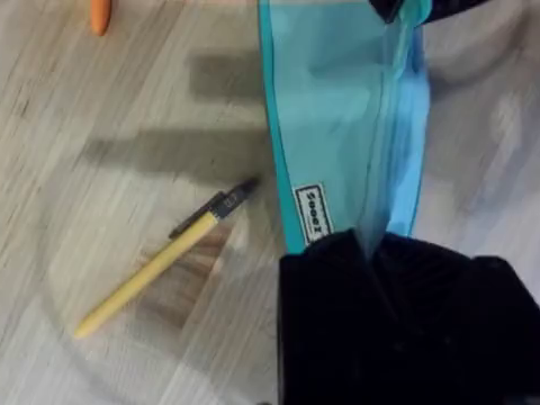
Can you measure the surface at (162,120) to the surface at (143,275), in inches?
~3.8 inches
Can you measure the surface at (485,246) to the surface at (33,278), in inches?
~11.7 inches
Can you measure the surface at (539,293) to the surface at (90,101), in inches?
~12.9 inches
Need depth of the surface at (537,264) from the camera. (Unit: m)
~0.287 meters
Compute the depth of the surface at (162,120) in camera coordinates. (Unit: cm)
~25.9 centimeters
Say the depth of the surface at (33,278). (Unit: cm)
~25.3 centimeters
